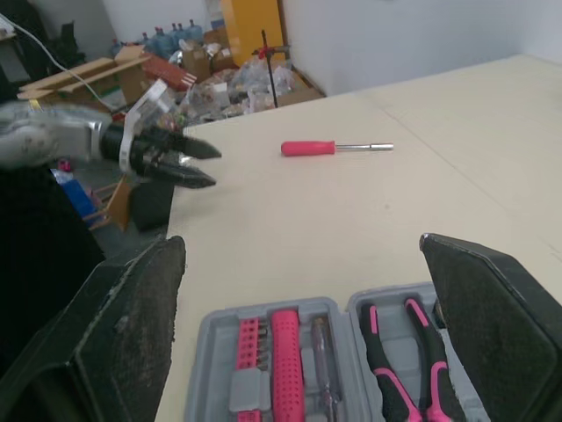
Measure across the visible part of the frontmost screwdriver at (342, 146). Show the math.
Real span ~ 17.3 cm
Endpoints: (281, 149), (392, 145)
Span in pixels = sqrt((392 - 281)**2 + (149 - 145)**2) = 111 px
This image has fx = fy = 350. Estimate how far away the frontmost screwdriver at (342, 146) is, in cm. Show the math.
Depth = focal length * real span / span in pixels = 350 * 17.3 / 111 = 54.5 cm
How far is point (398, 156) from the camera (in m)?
0.51
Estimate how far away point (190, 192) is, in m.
0.51
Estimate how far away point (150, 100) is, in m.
0.42
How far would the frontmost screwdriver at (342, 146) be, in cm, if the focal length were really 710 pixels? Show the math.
Depth = focal length * real span / span in pixels = 710 * 17.3 / 111 = 110.7 cm
